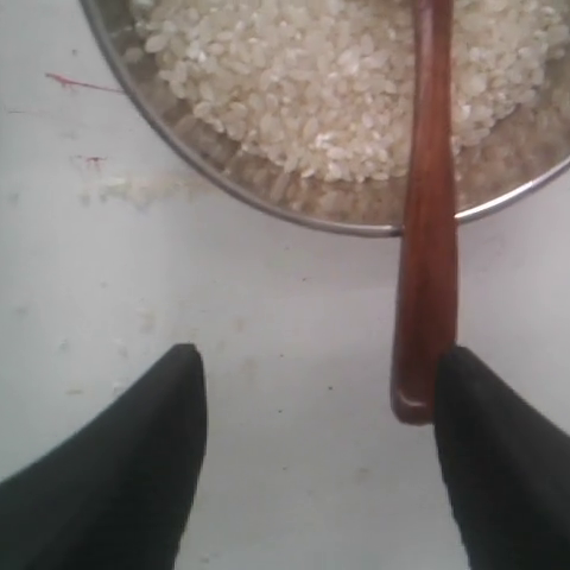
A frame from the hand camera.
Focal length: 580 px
The lateral shift required before the jaws line up with the spoon handle is 2.6 centimeters right.
The picture puts the spoon handle at a depth of 13.9 centimeters.
In the end effector frame, the vertical misalignment between the approach axis and the spoon handle is 2.8 centimeters up.
